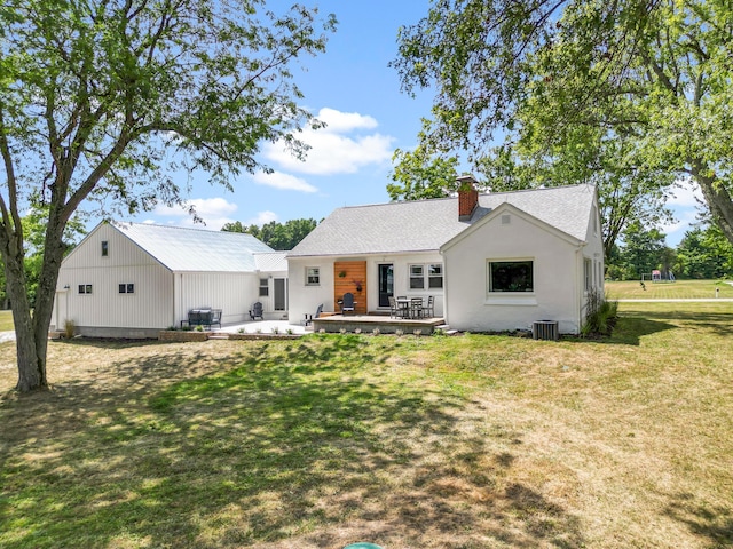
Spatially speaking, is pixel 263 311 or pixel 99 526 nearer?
pixel 99 526

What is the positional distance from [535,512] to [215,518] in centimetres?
306

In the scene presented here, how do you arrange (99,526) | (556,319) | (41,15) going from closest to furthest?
(99,526), (41,15), (556,319)

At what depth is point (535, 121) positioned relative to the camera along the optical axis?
24.9 feet

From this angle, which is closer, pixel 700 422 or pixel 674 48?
pixel 700 422

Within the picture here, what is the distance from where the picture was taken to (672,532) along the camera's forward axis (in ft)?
13.9

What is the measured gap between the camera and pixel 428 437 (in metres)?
6.73

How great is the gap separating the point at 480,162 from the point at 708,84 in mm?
13446

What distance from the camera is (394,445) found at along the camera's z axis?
6.44m

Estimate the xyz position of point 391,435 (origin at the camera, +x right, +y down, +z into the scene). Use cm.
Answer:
(37, 241, 689)

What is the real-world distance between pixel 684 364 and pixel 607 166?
12.6 m

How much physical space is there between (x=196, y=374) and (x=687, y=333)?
15.4 meters

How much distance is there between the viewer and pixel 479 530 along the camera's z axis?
4.09 m

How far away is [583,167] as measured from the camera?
914 inches

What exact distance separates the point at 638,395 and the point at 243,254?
2015 cm

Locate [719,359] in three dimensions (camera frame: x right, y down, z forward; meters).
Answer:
(8.74, 2.11, 11.37)

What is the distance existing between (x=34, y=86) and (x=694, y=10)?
18617 millimetres

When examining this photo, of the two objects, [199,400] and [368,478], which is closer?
[368,478]

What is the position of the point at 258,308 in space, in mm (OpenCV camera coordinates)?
(-5342, 1668, 22688)

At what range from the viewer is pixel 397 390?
972cm

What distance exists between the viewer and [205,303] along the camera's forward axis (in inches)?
824

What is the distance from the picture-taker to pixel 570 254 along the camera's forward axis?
1412 cm

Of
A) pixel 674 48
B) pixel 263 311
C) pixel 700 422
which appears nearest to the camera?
pixel 700 422
